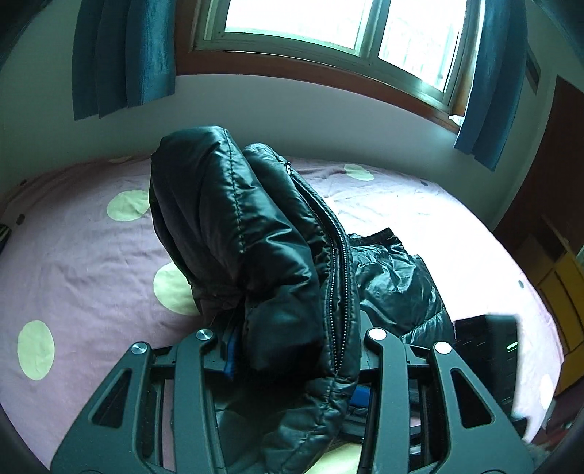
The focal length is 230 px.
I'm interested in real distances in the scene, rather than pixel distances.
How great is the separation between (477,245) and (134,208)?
0.926m

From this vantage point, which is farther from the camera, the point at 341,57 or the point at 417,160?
the point at 417,160

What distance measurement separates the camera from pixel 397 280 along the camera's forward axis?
0.303 meters

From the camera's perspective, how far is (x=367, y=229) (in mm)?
479

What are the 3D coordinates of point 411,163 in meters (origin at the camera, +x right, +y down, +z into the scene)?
(0.521, -0.314, 0.828)

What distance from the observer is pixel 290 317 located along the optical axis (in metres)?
0.082

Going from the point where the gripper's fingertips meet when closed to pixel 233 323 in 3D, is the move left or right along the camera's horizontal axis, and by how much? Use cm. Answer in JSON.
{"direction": "left", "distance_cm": 2.4}

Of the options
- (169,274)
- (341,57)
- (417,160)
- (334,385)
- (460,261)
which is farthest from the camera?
(417,160)

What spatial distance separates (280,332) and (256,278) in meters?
0.023

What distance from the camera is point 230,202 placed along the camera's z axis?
9.3 centimetres

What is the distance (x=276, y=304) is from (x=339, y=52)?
2.614ft

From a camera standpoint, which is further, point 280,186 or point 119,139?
point 119,139

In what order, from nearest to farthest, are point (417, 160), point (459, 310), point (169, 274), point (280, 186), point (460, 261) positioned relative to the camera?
point (280, 186) < point (169, 274) < point (459, 310) < point (460, 261) < point (417, 160)

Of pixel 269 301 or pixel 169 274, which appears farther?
pixel 169 274

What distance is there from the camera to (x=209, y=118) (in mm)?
538

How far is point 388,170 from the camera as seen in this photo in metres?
0.782

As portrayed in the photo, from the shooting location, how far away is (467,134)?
684 mm

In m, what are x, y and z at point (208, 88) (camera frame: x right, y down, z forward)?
(-0.220, -0.399, 0.484)

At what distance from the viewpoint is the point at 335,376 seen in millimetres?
73

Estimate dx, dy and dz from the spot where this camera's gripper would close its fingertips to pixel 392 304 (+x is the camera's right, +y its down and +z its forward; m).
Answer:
(0.138, 0.056, 0.142)

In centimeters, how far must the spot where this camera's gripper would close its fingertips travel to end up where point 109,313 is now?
26.5

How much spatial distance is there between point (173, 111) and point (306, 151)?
428 mm

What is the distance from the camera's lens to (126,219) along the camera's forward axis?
0.345 meters

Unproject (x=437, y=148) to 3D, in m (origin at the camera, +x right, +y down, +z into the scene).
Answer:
(0.671, -0.403, 0.811)

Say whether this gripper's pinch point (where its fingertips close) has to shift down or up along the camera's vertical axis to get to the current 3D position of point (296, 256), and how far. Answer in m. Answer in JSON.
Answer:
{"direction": "up", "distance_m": 0.027}

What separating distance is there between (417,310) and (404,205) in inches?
16.37

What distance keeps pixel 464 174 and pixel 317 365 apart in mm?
1399
